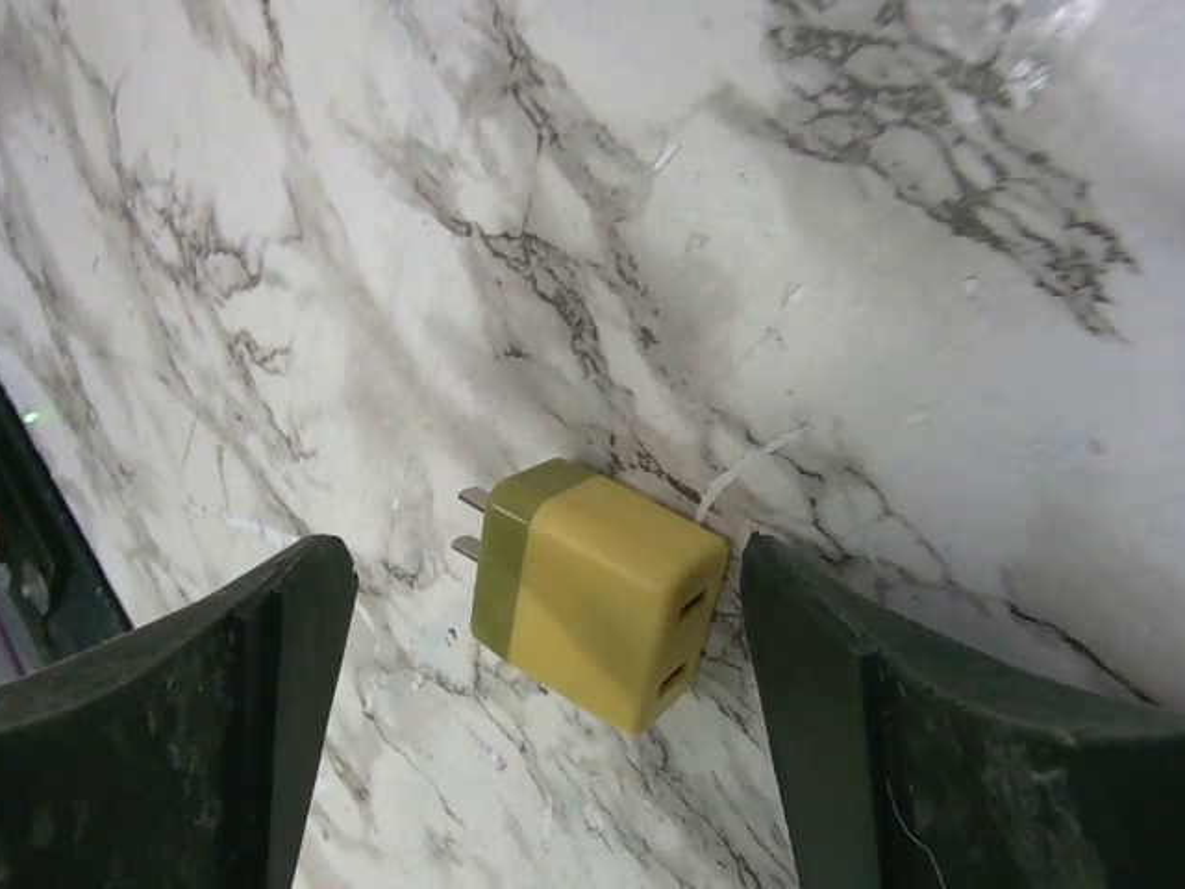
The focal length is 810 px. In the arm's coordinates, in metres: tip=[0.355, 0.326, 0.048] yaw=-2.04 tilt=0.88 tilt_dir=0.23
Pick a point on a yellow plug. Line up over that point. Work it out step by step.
Yellow plug: pixel (597, 595)
Spot straight below the gripper: (566, 540)
Error right in the image: about 0.006 m
Error up in the image: about -0.009 m
Image right, in the arm's axes = (cos(yaw), sin(yaw)) = (cos(-2.04), sin(-2.04)) = (-0.452, -0.892)
Image up, in the arm's axes = (-sin(yaw), cos(yaw)) = (0.892, -0.452)
Move = error right * image right + error up * image up = 0.006 * (-0.452, -0.892) + (-0.009) * (0.892, -0.452) = (-0.011, -0.001) m
Goal = tip + move = (0.355, 0.326) + (-0.011, -0.001) = (0.344, 0.325) m
Distance to move = sqrt((-0.011)^2 + (-0.001)^2) = 0.011 m
Lined up before the move (within 0.02 m)? 0.011 < 0.02, so yes
